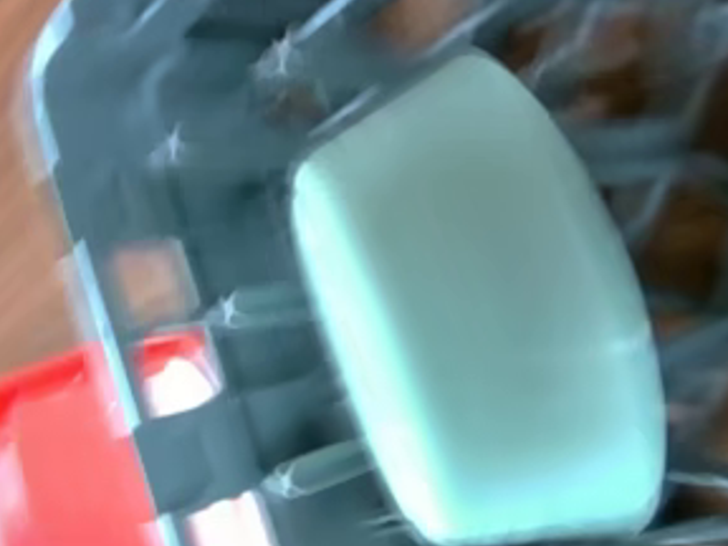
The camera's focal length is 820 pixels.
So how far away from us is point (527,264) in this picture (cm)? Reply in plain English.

In this image, the depth of point (527,264) is roughly 15.5 cm.

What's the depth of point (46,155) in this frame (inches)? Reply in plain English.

Along the camera's viewing axis, point (46,155) is 11.4 in out.

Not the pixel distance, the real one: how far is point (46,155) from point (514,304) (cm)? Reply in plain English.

The distance separating point (46,155) and point (514,304) is roughly 19.9 cm.

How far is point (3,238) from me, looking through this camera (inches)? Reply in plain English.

The range from the camera to point (3,238) is 20.2 in.

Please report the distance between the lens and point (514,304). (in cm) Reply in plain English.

Point (514,304) sits 15.5 cm from the camera.

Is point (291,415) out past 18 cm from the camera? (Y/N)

Y

